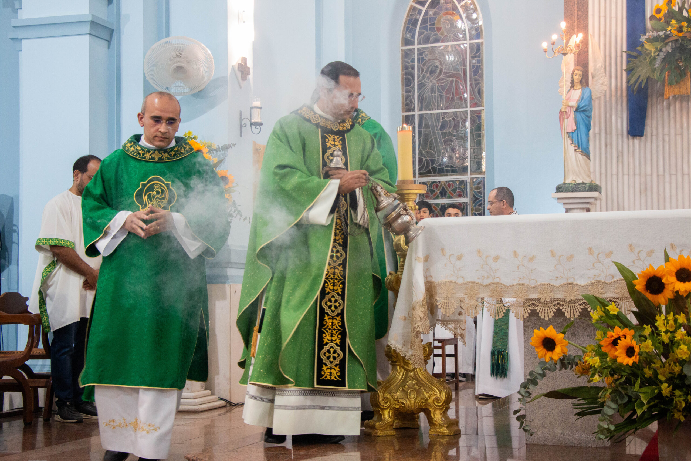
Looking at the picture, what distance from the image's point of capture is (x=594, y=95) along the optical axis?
789cm

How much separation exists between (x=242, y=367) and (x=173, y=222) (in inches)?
38.8

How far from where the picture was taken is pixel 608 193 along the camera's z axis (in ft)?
25.8

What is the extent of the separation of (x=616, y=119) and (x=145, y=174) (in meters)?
6.22

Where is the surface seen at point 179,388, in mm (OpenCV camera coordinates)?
(-718, 683, 3037)

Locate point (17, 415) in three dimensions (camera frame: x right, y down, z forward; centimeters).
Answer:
(-227, 128, 484)

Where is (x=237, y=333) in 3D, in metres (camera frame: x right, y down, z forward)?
(-0.79, 0.75, 5.12)

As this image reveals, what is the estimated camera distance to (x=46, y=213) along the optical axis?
4629mm

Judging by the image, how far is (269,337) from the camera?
3260 millimetres

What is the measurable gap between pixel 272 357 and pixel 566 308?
133 cm

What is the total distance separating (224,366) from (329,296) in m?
2.05

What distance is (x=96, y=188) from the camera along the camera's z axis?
3.20m

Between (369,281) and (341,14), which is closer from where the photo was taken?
(369,281)

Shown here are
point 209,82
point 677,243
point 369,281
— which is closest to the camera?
point 677,243

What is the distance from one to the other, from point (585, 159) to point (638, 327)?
224 inches

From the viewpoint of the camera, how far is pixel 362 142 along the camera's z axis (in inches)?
144

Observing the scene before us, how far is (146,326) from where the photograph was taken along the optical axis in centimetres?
302

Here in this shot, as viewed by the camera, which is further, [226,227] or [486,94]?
[486,94]

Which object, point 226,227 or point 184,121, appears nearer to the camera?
point 226,227

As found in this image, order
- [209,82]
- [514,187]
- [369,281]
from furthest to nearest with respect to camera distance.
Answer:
[514,187] → [209,82] → [369,281]

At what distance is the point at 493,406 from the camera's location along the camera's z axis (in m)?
4.72

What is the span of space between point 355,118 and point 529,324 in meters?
1.53

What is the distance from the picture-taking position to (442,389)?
11.4ft
